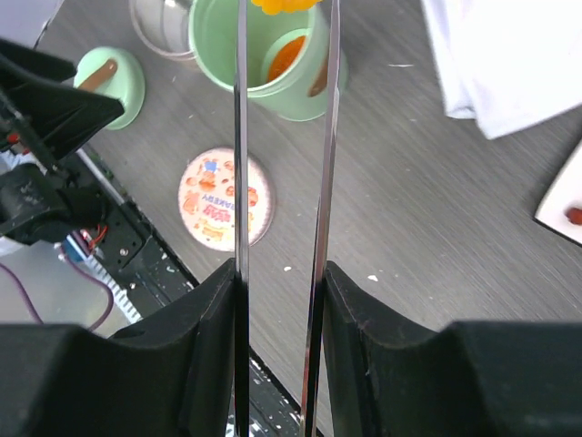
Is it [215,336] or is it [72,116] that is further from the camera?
[72,116]

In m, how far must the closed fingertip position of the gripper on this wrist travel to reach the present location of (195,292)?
0.053

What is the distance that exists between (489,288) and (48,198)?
517mm

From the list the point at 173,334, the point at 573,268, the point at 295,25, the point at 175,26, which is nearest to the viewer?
the point at 173,334

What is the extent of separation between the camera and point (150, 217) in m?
0.515

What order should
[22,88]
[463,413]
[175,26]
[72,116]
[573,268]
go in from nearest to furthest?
1. [463,413]
2. [22,88]
3. [72,116]
4. [573,268]
5. [175,26]

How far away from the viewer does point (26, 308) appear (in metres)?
0.612

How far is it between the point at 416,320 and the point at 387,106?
0.248 metres

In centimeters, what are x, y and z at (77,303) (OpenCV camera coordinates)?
(-33.8, 13.1, 57.5)

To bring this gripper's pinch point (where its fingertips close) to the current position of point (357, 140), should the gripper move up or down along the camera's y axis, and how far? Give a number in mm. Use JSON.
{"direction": "up", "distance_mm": 112}

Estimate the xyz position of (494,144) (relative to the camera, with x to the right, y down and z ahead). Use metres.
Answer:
(0.217, -0.082, 0.369)

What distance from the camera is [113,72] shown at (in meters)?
0.476

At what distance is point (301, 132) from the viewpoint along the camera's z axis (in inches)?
16.99

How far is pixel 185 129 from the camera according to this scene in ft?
1.577

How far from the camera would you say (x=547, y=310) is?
1.217 ft

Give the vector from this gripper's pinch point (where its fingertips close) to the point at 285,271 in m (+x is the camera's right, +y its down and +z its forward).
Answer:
(0.001, 0.045, 0.309)

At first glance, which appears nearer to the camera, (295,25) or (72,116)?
(72,116)

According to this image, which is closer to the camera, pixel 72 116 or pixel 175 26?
pixel 72 116

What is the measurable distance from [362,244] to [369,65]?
20.4 cm

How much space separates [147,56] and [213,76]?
0.259 meters

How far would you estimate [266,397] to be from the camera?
1.602 ft

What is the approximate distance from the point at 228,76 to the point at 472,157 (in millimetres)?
263

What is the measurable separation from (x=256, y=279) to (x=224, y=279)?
36.2 cm

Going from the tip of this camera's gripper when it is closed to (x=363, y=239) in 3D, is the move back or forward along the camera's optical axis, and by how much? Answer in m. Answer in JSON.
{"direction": "forward", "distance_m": 0.274}

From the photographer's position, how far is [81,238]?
1.830 feet

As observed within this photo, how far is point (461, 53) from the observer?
1.158 feet

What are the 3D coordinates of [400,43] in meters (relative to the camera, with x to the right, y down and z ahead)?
(0.124, -0.195, 0.385)
